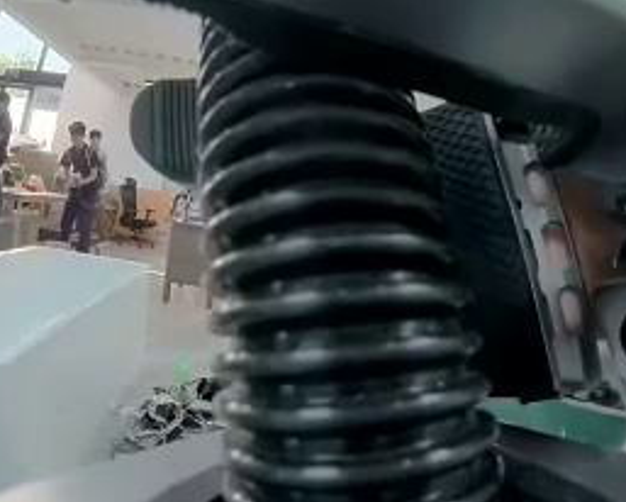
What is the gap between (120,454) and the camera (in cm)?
123.1

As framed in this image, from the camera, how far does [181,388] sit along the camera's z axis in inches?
61.88

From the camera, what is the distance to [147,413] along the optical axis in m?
1.437

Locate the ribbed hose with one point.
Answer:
(339,335)

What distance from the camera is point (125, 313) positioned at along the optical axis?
1651mm

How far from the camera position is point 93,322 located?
126.6 cm

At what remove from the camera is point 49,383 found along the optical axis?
940mm

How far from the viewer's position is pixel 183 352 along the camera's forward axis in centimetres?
241.6

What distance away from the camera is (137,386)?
6.032 feet
